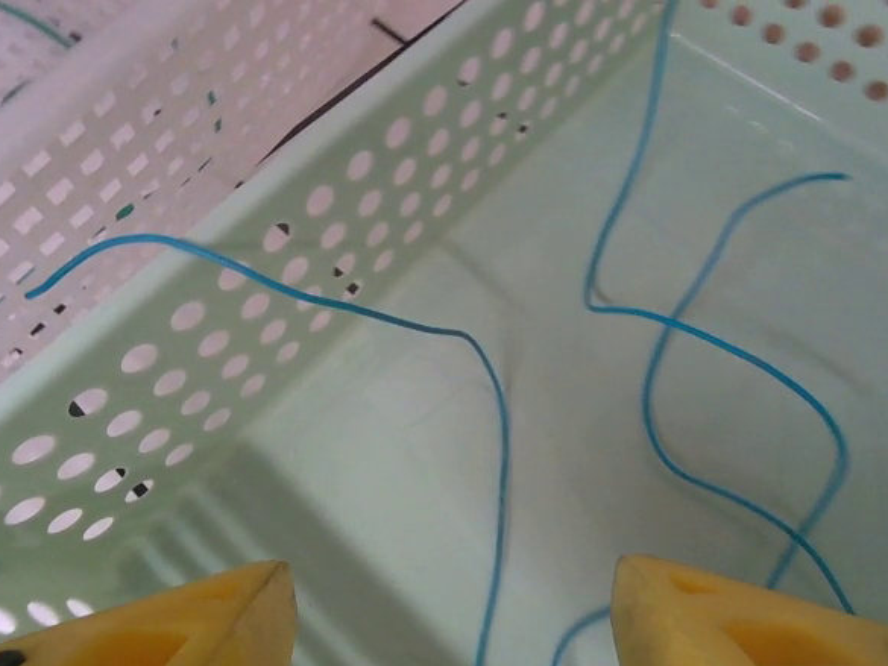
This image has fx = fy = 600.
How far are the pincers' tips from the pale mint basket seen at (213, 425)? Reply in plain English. Measured from the fingertips, the pale mint basket is 11.9cm away.
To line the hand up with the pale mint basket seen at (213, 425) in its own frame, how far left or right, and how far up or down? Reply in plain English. In the gripper's frame, pointing the fingers straight at the pale mint basket seen at (213, 425) calls for a shift of 7.3cm left and 2.6cm down.
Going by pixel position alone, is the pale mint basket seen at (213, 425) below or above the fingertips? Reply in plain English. In the 2D image, the pale mint basket seen at (213, 425) is above the fingertips.
